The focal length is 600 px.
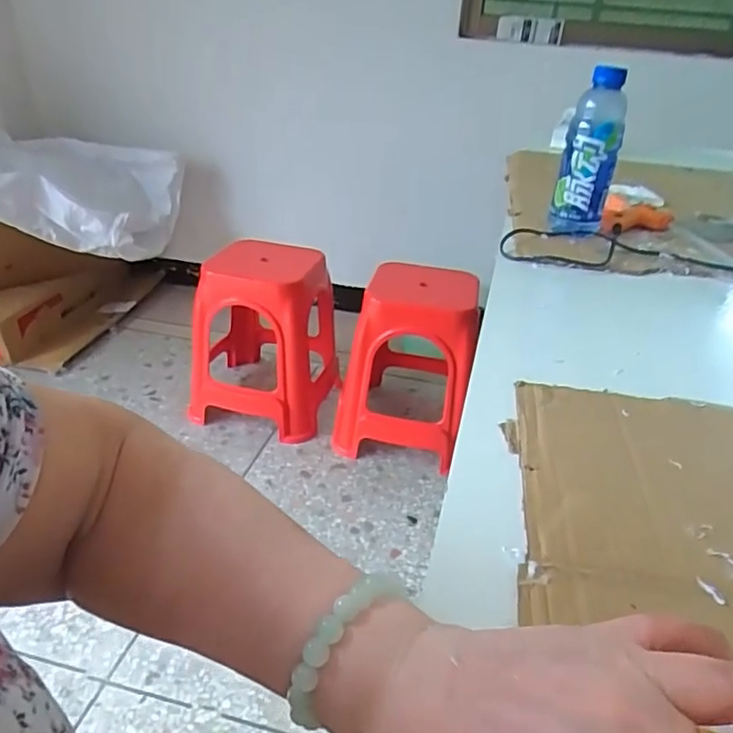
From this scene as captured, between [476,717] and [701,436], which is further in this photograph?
[701,436]

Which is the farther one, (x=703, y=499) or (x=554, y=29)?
(x=554, y=29)

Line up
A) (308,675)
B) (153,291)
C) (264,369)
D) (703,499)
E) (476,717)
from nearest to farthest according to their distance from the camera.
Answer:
(476,717) < (308,675) < (703,499) < (264,369) < (153,291)

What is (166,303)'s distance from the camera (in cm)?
248.4

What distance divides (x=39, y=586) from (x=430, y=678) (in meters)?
0.18

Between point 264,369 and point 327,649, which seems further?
point 264,369

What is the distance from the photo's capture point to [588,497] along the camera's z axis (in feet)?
1.25

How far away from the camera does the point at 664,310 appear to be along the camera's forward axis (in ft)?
2.32

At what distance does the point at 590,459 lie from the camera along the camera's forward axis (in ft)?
1.35

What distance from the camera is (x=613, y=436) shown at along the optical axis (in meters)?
0.44

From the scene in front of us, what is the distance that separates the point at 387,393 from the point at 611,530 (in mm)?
1740

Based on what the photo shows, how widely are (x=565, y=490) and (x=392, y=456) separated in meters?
1.36

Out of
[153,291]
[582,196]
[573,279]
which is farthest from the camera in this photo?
[153,291]

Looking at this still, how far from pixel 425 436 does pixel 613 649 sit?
1423mm

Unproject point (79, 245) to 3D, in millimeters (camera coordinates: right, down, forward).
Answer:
(-971, -409, 2026)

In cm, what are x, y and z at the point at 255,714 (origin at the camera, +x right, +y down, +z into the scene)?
(-19.4, 61.0, 105.1)

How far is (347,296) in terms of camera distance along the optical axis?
2.66 meters

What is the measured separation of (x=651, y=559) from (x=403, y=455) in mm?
1397

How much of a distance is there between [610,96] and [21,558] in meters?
0.87

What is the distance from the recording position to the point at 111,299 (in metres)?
2.56

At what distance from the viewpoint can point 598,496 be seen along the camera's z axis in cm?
38.2

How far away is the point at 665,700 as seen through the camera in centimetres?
19.2

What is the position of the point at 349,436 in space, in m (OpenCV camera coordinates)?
(-0.048, 0.201, 1.722)
